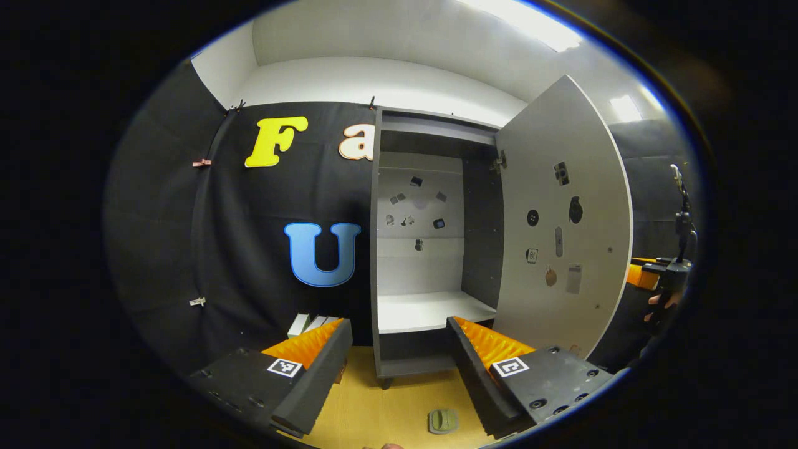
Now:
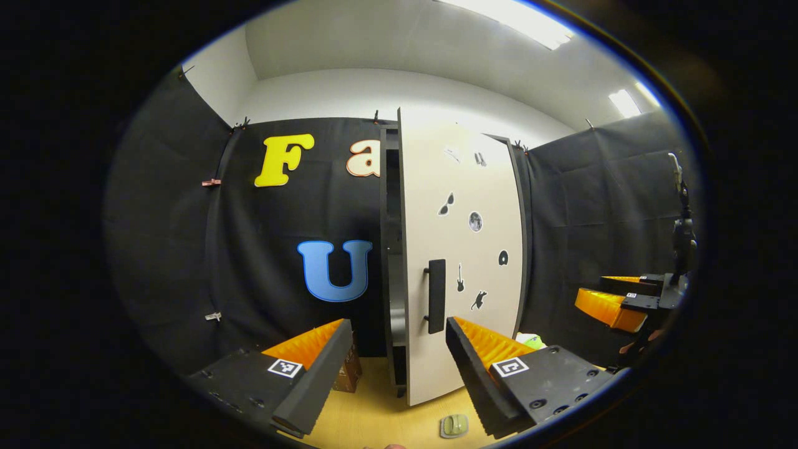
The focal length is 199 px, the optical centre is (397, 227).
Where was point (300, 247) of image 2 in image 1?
[287, 229]
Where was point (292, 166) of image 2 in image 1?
[283, 147]
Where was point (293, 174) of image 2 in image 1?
[285, 155]
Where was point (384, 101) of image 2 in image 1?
[381, 89]
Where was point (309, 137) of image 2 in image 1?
[303, 120]
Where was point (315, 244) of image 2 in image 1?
[303, 226]
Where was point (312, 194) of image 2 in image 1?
[302, 176]
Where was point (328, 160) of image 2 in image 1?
[320, 142]
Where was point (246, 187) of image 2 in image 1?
[236, 167]
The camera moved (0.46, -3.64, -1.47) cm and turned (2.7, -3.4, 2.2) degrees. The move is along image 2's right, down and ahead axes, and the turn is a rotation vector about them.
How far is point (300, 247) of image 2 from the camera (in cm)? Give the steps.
Same point in image 1: (287, 229)
Lens distortion: too large to triangulate
Depth by eye ≈ 81.1 cm
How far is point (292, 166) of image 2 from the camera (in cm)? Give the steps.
Same point in image 1: (283, 147)
Lens distortion: too large to triangulate
Depth by eye ≈ 83.6 cm
